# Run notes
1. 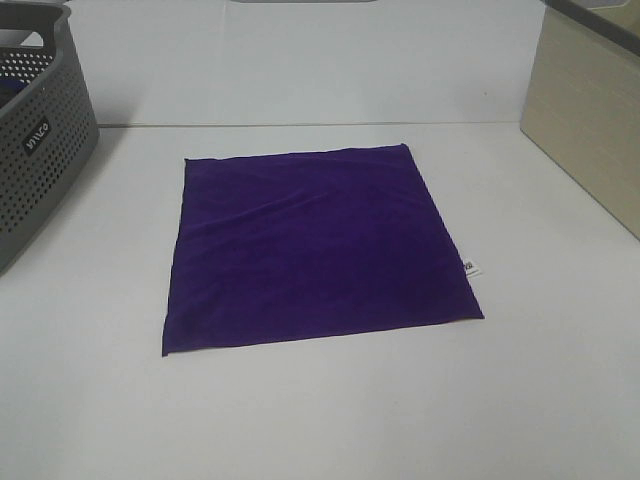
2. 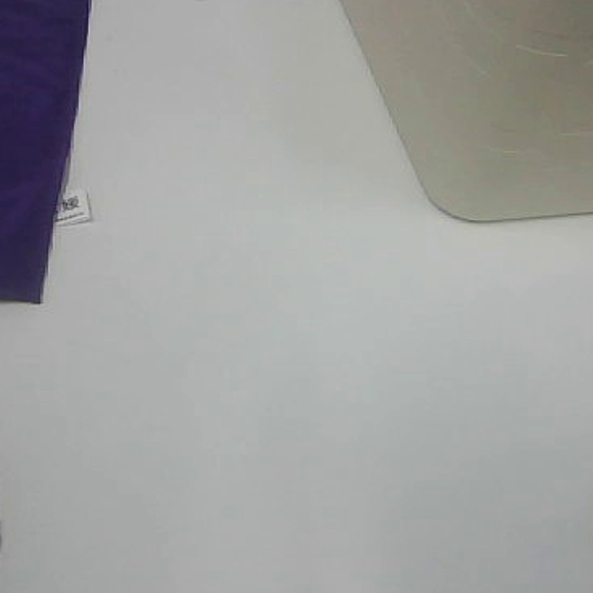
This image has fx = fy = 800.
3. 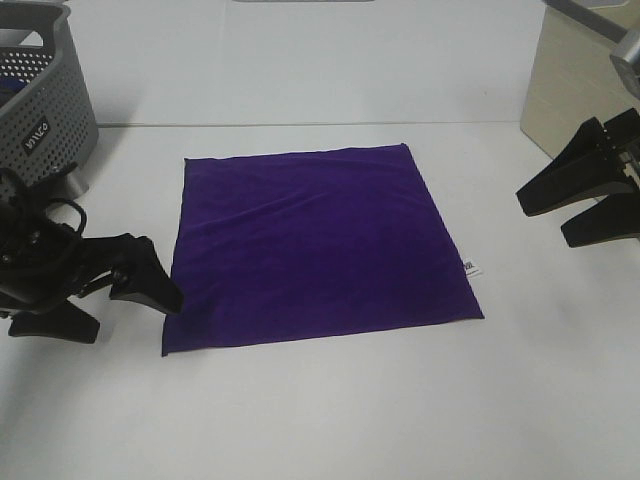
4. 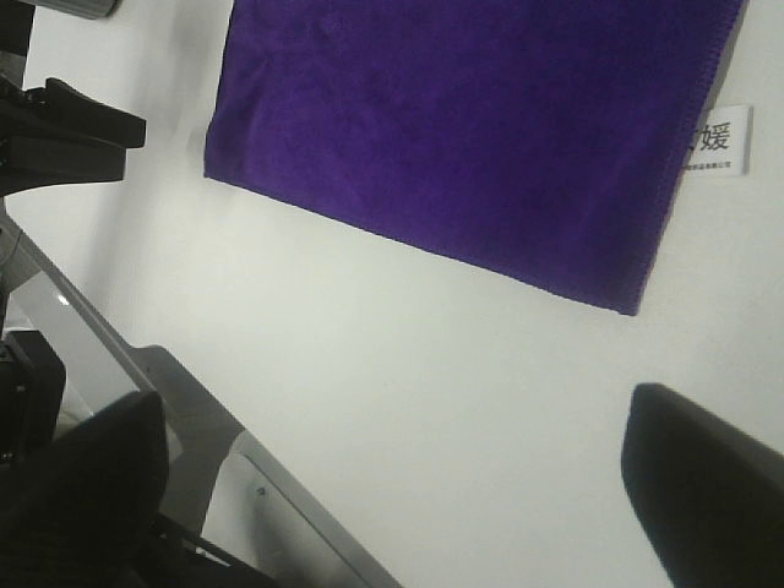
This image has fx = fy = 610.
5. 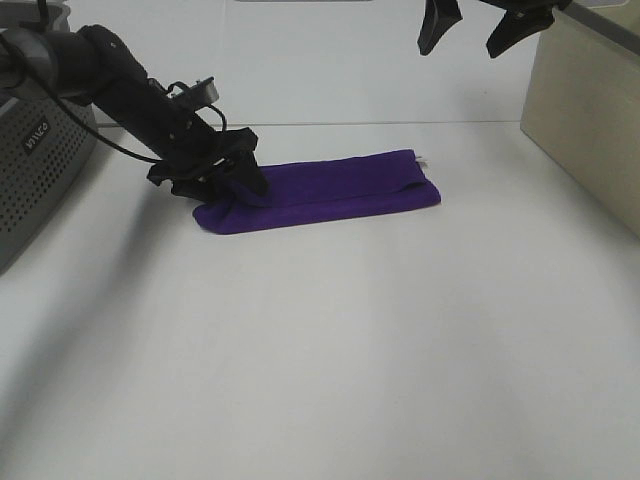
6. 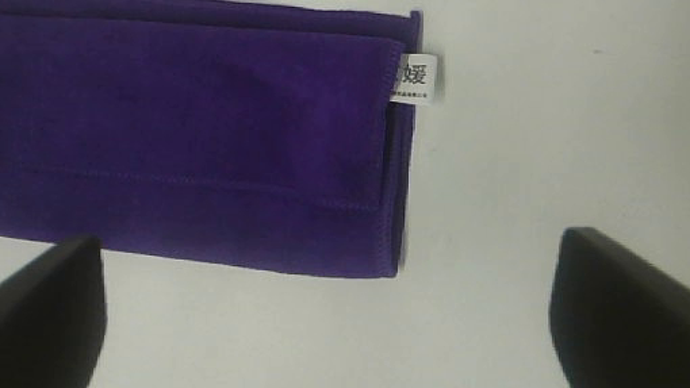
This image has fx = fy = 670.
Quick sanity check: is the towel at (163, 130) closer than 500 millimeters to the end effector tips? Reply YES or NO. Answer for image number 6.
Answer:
YES.
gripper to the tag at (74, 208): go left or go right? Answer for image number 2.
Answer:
The side of the gripper that the tag at (74, 208) is on is the left.
